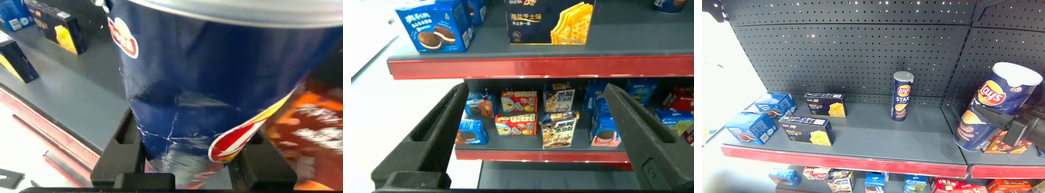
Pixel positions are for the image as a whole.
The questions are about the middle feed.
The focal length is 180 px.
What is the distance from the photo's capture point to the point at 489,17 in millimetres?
474

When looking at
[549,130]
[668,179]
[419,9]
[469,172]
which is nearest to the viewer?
[668,179]

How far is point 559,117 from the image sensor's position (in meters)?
0.556

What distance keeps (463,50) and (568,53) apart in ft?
0.690

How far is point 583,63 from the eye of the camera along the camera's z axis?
1.093 ft

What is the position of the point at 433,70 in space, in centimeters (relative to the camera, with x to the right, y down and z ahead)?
(-18.4, -5.8, 36.7)

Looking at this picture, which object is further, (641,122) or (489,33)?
(489,33)

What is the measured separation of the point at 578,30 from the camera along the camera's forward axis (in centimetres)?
33.1

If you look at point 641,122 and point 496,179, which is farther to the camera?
point 496,179

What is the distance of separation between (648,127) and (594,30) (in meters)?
0.368

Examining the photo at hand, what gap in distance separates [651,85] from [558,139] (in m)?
0.398

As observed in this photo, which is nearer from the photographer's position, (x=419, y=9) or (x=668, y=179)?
(x=668, y=179)

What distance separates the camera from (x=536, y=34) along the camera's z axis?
1.140ft

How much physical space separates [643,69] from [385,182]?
402mm

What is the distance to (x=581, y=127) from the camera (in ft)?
2.225

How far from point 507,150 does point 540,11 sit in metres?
0.488

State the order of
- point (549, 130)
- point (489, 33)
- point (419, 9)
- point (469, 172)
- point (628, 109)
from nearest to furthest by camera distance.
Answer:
point (628, 109) < point (419, 9) < point (489, 33) < point (549, 130) < point (469, 172)

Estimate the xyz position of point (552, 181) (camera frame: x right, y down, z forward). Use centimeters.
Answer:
(15.4, 41.3, 86.4)

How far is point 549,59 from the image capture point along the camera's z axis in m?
0.334

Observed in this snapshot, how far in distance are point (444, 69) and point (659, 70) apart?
1.390 feet

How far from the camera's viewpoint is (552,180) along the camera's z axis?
86.7 cm

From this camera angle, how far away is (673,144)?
0.072 meters

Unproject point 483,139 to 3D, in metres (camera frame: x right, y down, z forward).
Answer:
(-0.141, 0.157, 0.659)
